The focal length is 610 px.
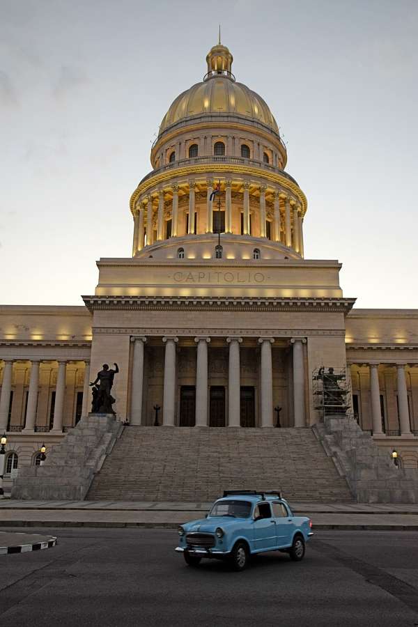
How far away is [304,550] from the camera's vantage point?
13.6 meters

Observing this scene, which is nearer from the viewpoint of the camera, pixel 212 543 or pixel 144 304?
pixel 212 543

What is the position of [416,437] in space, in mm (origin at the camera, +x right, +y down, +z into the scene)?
(18322, 10931, 53656)

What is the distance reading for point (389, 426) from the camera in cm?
5731

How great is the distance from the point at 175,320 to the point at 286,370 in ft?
37.6

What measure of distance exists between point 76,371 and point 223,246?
63.9 ft

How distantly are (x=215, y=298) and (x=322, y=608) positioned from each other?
42.3m

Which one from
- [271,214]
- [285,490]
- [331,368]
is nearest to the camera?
[285,490]

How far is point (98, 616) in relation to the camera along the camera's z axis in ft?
27.2

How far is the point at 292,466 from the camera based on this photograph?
117 ft

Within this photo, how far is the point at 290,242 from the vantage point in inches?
2687

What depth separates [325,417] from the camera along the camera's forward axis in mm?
42844

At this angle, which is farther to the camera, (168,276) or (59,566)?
(168,276)

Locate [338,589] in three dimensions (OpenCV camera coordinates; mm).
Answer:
(2167, 4621, 10180)

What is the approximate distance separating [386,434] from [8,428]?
3451cm

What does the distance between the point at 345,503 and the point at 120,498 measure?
11527 mm

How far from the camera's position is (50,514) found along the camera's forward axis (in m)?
23.4

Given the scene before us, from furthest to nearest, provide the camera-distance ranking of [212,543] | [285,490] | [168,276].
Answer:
[168,276] → [285,490] → [212,543]

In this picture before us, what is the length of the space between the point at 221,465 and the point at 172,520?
1488cm

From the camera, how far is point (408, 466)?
52844mm

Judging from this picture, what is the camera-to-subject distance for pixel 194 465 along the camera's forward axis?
3575cm

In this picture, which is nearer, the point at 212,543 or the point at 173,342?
the point at 212,543

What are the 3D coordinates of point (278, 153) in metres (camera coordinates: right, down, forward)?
(8.66, -19.97, 75.81)
